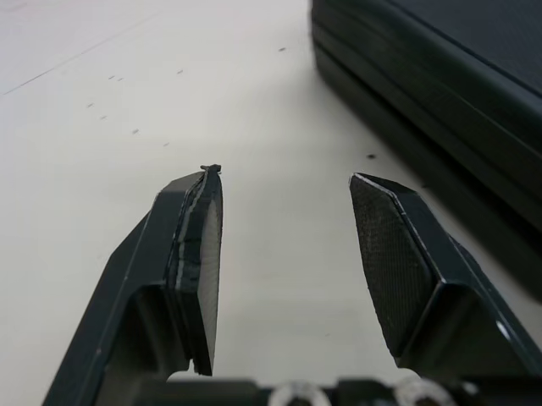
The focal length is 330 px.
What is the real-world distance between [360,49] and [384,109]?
0.031 meters

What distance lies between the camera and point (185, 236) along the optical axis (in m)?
0.064

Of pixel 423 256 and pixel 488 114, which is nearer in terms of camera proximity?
pixel 423 256

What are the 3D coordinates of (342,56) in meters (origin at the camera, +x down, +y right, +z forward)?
(-0.077, 0.039, 0.178)

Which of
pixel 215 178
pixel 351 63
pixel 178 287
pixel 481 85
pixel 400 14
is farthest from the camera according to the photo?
pixel 351 63

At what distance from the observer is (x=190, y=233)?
0.064 meters

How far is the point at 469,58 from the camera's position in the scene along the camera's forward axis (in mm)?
111

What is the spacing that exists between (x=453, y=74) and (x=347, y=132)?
0.072m

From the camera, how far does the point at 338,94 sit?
0.200 metres

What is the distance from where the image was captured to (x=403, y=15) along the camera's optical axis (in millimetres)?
132

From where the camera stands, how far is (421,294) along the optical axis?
6.1cm

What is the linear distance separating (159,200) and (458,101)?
106mm

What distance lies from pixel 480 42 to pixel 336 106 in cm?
8.9

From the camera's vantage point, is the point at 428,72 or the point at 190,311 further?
the point at 428,72

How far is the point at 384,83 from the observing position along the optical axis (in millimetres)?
154

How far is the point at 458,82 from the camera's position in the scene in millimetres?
113

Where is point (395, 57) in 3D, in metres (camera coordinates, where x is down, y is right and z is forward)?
(-0.060, 0.052, 0.138)

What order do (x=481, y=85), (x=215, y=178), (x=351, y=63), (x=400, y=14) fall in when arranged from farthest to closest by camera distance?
(x=351, y=63)
(x=400, y=14)
(x=481, y=85)
(x=215, y=178)

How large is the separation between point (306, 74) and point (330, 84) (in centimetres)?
2.3

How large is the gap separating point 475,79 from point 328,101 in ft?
0.325

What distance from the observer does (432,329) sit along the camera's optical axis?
62 millimetres

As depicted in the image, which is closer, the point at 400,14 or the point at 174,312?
the point at 174,312

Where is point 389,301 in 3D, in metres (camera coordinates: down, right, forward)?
(0.022, 0.026, 0.073)
